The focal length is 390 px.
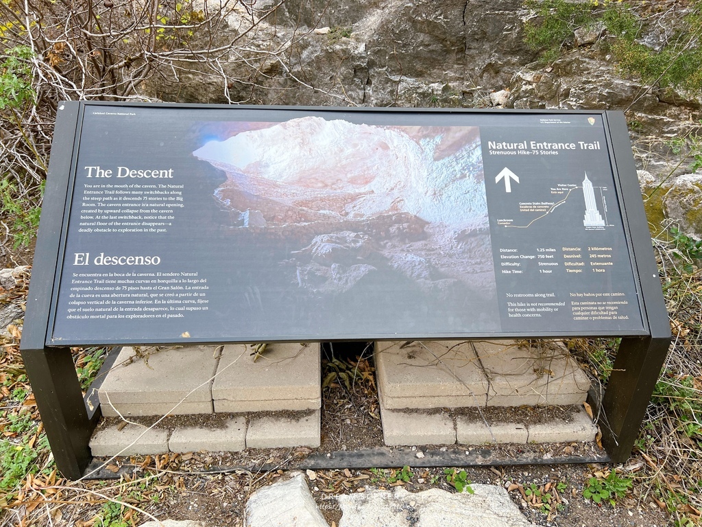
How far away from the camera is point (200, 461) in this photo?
7.04 ft

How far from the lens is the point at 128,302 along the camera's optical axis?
5.66 ft

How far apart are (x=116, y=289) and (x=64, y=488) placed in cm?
115

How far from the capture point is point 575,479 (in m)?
2.12

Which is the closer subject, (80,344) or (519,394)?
(80,344)

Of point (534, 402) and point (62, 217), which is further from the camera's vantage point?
point (534, 402)

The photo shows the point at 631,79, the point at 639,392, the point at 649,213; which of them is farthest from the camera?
the point at 631,79

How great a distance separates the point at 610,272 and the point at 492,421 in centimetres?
104

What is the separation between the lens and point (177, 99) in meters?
4.50

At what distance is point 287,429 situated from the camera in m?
2.21

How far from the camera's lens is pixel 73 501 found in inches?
77.5

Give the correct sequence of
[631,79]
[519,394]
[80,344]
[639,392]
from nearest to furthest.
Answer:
[80,344] < [639,392] < [519,394] < [631,79]

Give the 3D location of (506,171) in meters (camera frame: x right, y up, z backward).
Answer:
(0.79, 0.47, -2.01)

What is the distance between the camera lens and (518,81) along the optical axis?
4.57 metres

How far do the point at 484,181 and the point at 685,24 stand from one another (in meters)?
4.03

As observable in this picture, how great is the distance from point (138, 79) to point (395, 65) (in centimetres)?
269

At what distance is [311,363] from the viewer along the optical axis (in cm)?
237

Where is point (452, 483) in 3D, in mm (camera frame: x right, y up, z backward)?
(533, -1150, -2066)

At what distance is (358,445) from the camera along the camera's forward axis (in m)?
2.25

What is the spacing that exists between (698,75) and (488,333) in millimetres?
4290

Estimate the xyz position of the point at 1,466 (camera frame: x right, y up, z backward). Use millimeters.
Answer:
(-1915, -1113, -2160)

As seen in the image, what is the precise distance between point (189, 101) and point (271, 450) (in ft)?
13.1

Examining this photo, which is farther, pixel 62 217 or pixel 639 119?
pixel 639 119
